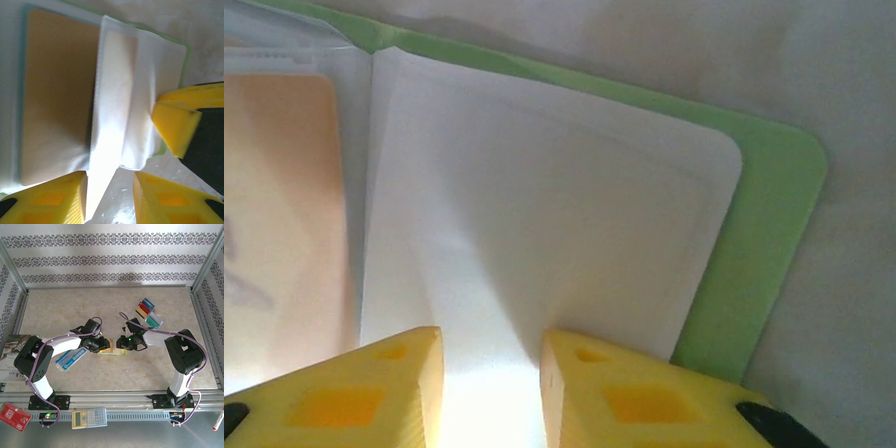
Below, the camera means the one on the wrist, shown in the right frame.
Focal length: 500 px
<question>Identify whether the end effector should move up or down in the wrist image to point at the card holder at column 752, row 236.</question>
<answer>up</answer>
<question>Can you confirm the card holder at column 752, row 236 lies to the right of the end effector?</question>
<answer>yes</answer>
